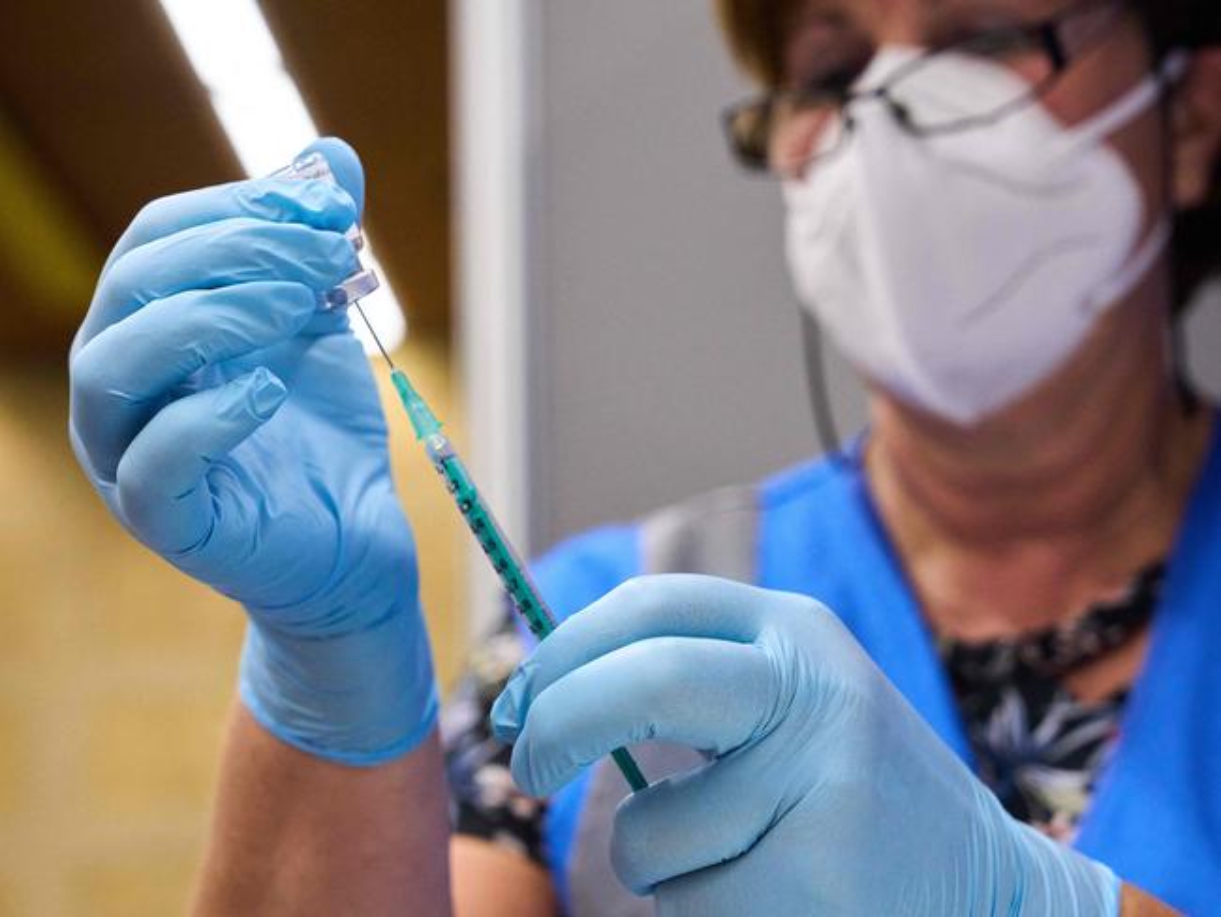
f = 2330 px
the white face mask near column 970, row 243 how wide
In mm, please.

129

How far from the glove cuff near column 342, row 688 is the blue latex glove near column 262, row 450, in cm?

7.0

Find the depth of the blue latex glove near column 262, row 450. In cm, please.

63.3

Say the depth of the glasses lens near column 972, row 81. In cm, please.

81.8

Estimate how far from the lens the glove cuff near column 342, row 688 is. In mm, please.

643

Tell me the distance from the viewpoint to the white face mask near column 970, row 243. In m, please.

0.817

